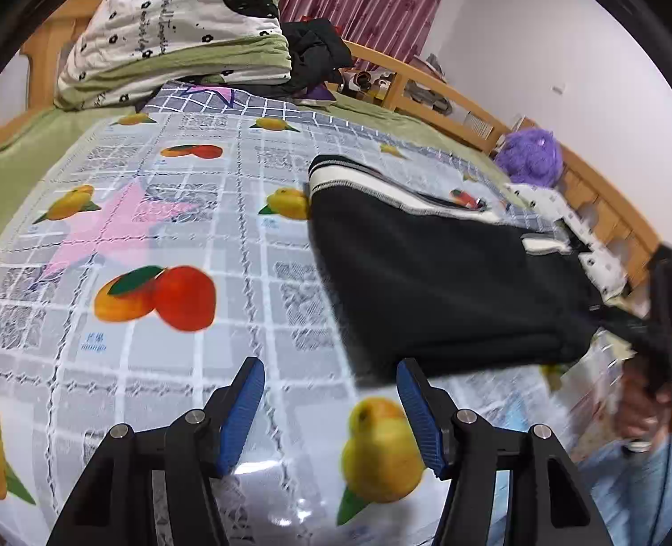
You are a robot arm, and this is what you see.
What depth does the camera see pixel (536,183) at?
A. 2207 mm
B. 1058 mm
B
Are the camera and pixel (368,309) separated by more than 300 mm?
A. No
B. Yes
A
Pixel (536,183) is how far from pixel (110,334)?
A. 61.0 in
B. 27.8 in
A
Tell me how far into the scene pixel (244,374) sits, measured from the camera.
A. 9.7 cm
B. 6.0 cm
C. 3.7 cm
A
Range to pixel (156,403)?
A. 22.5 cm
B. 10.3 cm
B
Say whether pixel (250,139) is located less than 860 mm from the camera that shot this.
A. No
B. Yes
B
